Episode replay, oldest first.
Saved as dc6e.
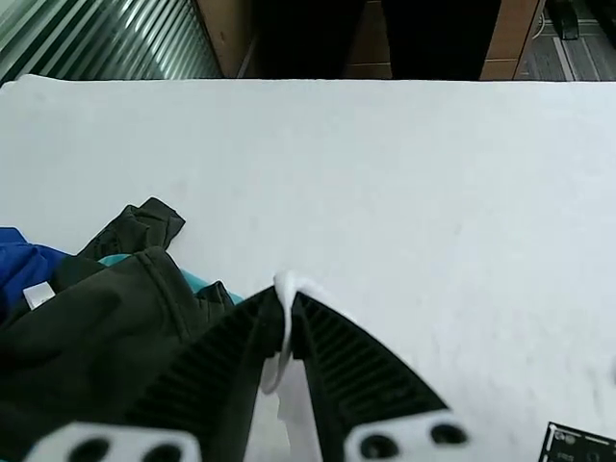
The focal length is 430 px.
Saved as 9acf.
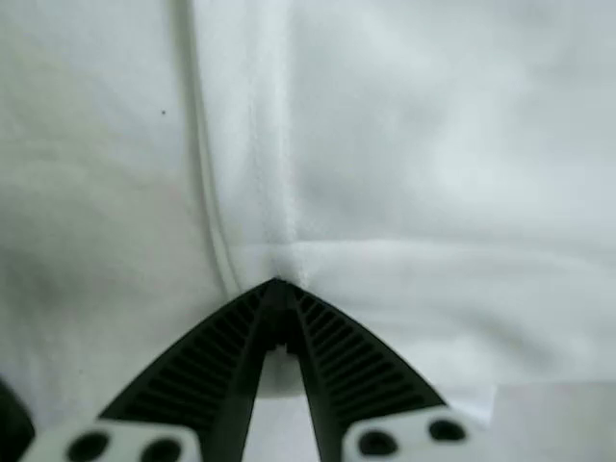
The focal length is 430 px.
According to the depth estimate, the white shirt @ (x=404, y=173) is 13.9cm from the camera.
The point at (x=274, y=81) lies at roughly 12.6cm from the camera.
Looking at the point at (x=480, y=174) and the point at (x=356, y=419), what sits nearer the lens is the point at (x=356, y=419).
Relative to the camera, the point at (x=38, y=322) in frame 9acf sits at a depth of 12.5cm.
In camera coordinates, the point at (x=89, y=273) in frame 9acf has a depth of 12.2cm.
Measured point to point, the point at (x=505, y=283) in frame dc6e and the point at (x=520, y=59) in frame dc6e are 131.8cm apart.
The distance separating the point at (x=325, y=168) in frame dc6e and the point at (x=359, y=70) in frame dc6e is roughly 118.7cm.
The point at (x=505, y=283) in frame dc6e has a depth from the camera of 33.2cm.
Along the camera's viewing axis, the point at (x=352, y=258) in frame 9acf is 14.6cm out.
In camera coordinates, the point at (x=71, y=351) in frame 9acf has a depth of 12.8cm.
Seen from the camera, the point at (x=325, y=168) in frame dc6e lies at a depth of 41.9cm.
